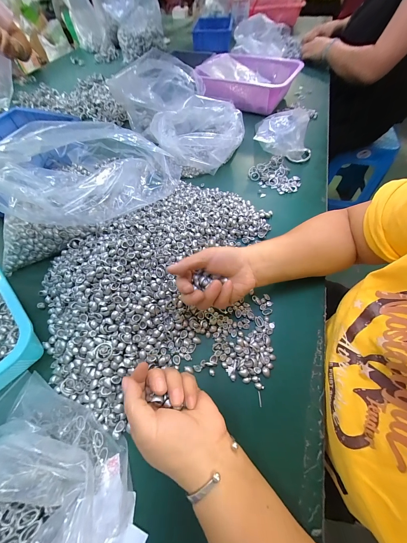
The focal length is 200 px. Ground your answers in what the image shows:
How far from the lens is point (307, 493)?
21.2 cm

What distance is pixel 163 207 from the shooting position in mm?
384

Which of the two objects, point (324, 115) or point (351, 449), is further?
point (324, 115)

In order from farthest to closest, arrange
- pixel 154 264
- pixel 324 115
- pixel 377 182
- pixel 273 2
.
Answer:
pixel 377 182
pixel 273 2
pixel 324 115
pixel 154 264

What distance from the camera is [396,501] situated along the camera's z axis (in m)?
0.136

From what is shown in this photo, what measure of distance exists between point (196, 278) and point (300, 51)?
914 millimetres

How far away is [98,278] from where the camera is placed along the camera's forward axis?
0.986 ft

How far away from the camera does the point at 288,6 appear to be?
2.527 feet

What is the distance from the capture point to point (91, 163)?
1.451ft

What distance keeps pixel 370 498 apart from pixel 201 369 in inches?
7.07

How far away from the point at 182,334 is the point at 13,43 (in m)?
1.247

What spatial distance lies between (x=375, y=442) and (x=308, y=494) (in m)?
0.110

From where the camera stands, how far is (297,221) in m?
0.406

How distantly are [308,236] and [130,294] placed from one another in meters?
0.268

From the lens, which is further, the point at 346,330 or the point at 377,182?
the point at 377,182

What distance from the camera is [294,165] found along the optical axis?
1.581 feet

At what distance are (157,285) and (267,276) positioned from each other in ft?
0.524

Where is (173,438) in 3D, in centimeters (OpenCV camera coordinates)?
(-2.5, 14.0, 17.1)

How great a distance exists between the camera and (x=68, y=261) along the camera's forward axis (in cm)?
33.2

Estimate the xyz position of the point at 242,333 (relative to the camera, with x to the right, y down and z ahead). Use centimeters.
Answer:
(5.6, 8.9, 29.6)

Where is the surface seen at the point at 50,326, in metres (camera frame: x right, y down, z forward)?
(-0.229, 0.082, 0.306)

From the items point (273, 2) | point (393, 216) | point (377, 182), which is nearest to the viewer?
point (393, 216)

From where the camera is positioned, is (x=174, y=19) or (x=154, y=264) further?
(x=174, y=19)
